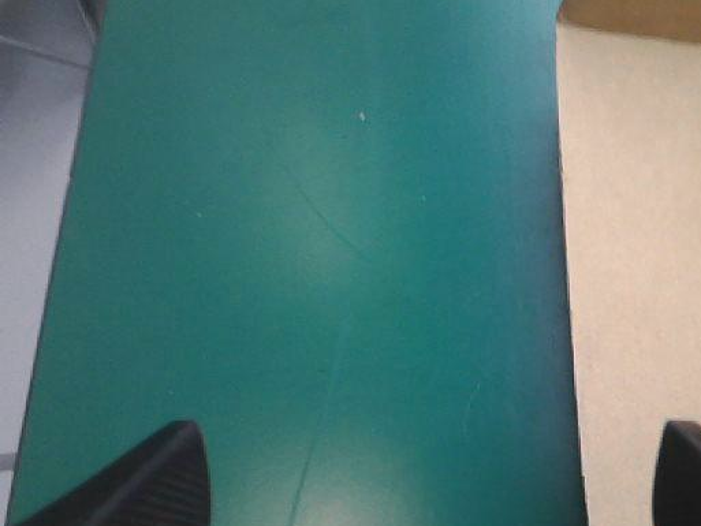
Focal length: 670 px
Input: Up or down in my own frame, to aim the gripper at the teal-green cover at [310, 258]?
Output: down
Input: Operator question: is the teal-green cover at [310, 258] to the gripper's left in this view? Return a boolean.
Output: true
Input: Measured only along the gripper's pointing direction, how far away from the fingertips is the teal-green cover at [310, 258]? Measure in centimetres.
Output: 24.4
